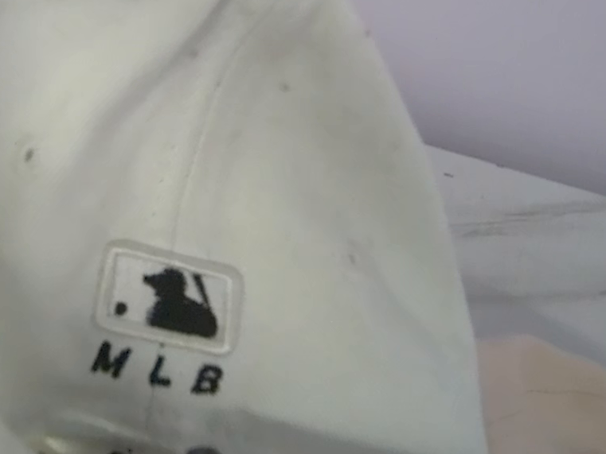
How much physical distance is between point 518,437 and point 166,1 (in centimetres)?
18.4

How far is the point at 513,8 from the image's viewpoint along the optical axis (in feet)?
1.364

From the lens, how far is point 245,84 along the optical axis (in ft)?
0.365

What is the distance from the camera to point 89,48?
0.092 m

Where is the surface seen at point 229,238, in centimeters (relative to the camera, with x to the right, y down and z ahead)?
(-1.5, 0.2, 11.1)

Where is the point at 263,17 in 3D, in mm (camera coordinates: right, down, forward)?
(-8, -40, 111)

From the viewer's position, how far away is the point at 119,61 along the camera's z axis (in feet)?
0.314

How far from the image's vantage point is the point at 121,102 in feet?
0.321

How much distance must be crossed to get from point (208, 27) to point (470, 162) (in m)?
0.397

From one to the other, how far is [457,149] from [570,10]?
127 millimetres

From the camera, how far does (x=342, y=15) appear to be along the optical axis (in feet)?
0.394

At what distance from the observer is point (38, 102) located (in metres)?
0.087

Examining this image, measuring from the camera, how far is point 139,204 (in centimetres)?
10.2

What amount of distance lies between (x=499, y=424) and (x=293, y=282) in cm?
12.9

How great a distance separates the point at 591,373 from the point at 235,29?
20.7 cm

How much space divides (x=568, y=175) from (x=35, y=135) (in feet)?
1.526

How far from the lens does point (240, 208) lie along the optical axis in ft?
0.370

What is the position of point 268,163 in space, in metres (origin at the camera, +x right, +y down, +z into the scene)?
(-0.007, -0.012, 0.116)
